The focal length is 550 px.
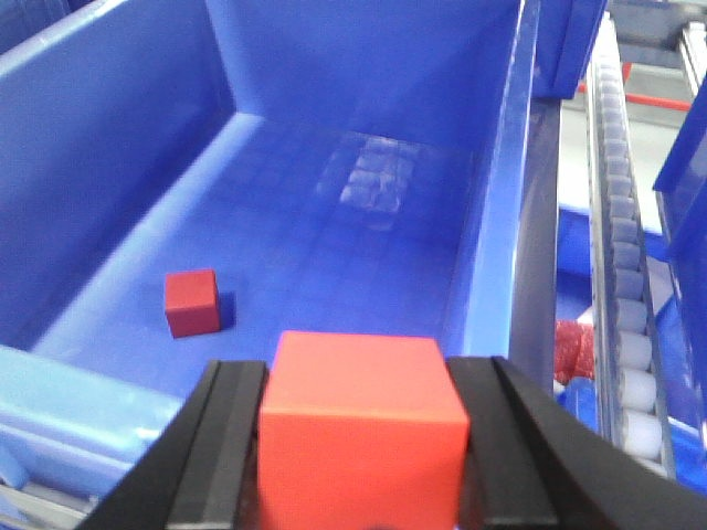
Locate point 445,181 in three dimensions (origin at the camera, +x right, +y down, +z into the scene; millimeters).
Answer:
(96, -68, 569)

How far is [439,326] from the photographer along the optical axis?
436mm

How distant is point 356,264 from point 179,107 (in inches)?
10.16

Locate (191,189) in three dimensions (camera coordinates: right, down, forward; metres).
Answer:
(-0.162, -0.058, 0.551)

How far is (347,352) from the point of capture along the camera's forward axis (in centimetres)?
10.8

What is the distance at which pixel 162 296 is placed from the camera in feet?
1.476

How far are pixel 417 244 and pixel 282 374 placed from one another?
0.413 meters

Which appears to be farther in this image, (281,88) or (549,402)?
(281,88)

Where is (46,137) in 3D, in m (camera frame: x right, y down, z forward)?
(-0.226, -0.081, 0.408)

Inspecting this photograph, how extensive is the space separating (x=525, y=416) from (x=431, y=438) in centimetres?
1.6

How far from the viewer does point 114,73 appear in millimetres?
464

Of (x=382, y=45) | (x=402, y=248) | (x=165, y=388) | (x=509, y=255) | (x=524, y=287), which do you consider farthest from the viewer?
(x=382, y=45)

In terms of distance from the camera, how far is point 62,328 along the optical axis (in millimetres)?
425

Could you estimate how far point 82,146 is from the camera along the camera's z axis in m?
0.446

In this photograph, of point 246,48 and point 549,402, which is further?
point 246,48

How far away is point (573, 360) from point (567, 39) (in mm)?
591

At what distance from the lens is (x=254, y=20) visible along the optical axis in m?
0.577

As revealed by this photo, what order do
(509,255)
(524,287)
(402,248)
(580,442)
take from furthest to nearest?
(402,248)
(524,287)
(509,255)
(580,442)

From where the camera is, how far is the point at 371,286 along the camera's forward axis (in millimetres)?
466

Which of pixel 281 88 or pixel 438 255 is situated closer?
pixel 438 255

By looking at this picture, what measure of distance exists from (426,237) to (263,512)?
1.411ft

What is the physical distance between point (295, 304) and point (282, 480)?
0.362 m

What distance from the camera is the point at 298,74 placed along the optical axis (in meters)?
0.602
